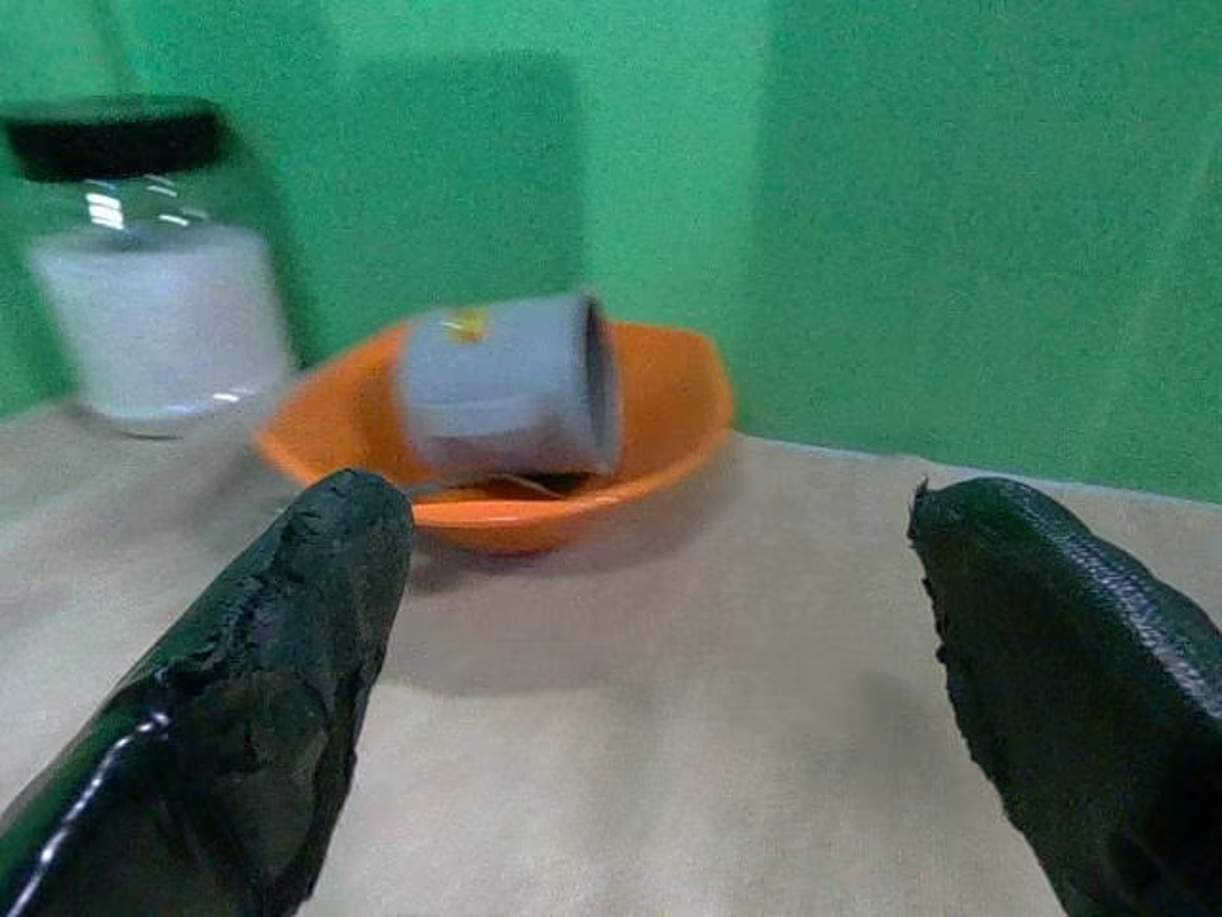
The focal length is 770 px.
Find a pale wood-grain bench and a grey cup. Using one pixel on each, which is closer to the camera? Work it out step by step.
Pale wood-grain bench: at (650, 767), depth: about 23.0 cm
Grey cup: at (501, 388), depth: about 30.1 cm
Comparison: 23.0 < 30.1
Closer to the camera: pale wood-grain bench
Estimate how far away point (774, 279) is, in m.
0.339
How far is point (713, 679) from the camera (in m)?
0.260
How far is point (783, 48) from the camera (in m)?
0.301
